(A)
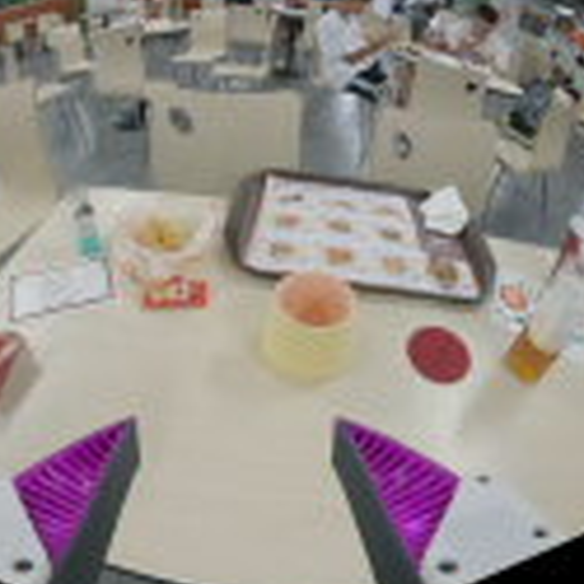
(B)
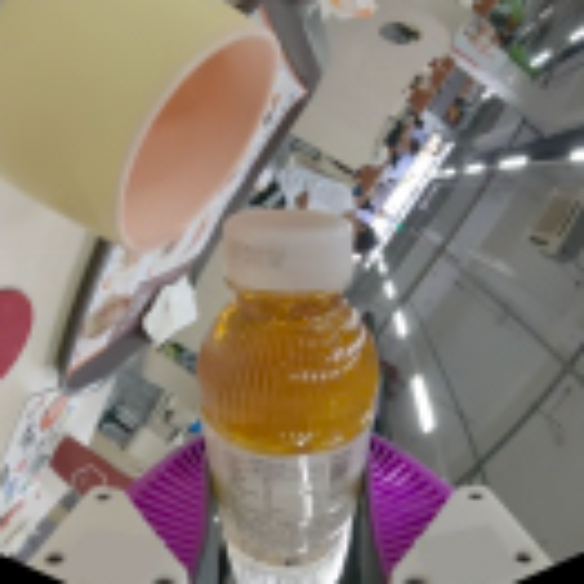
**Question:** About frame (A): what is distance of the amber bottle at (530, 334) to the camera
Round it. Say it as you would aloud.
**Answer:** forty-five centimetres

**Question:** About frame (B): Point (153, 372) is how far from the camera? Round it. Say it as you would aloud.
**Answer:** two hundred five centimetres

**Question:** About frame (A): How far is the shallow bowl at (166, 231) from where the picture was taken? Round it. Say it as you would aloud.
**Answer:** fifty-seven centimetres

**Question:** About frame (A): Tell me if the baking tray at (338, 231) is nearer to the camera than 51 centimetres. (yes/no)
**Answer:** no

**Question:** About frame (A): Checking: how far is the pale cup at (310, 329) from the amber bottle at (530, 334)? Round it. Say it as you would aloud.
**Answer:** twenty-nine centimetres

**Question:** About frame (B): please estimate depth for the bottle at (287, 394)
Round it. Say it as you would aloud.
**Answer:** nine centimetres

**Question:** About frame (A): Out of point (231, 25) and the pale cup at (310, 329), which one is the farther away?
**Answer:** point (231, 25)

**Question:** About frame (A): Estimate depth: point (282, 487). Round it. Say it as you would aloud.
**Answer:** thirty-six centimetres

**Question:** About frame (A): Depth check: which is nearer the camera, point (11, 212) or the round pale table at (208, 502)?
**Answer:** the round pale table at (208, 502)

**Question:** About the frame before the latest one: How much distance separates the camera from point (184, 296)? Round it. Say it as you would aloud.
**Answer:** fifty-two centimetres

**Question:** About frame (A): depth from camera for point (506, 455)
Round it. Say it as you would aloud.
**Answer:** forty centimetres

